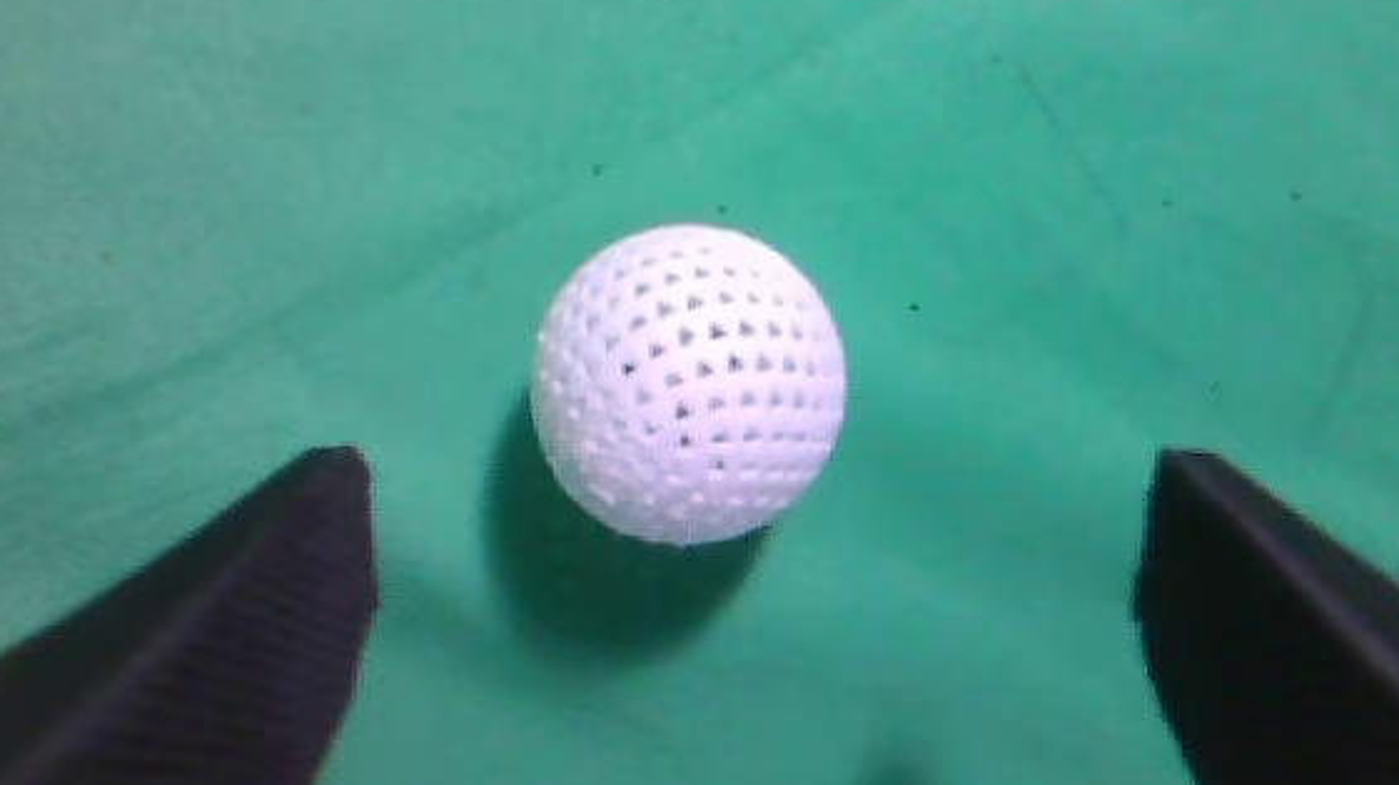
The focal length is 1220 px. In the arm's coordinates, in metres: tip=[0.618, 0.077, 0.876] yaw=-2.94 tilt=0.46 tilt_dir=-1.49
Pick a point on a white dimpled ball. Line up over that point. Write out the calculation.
White dimpled ball: at (689, 380)
Going straight down, the gripper lands at: (752, 509)
Gap right in the image ≈ -0.008 m
Gap up in the image ≈ 0.016 m
Image right, in the arm's axes = (cos(yaw), sin(yaw)) = (cos(-2.94), sin(-2.94)) = (-0.980, -0.200)
Image up, in the arm's axes = (-sin(yaw), cos(yaw)) = (0.200, -0.980)
Move = gap right * image right + gap up * image up = -0.008 * (-0.980, -0.200) + 0.016 * (0.200, -0.980) = (0.011, -0.014) m
Target = tip + move = (0.618, 0.077) + (0.011, -0.014) = (0.629, 0.063) m
Distance to move = sqrt(0.011^2 + (-0.014)^2) = 0.018 m
Lined up already (within 0.02 m)? 0.018 < 0.02, so yes
